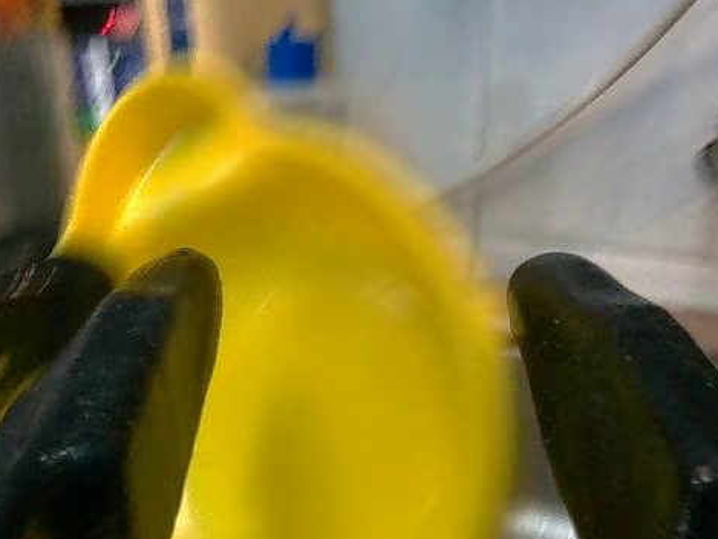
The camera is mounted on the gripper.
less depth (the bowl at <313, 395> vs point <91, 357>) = Point <91, 357>.
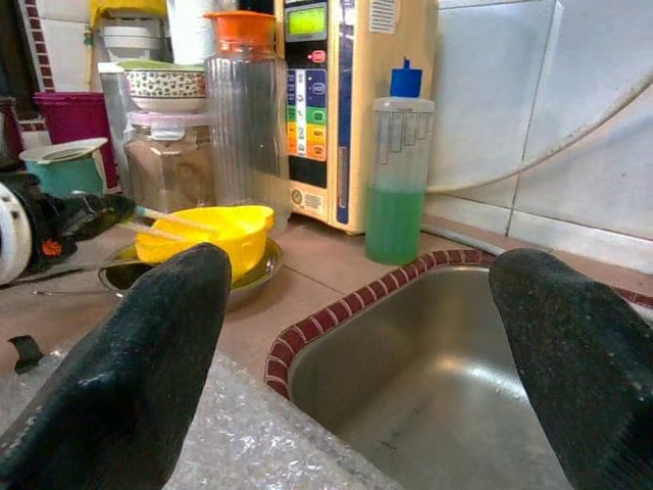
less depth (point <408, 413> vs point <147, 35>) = Point <408, 413>.
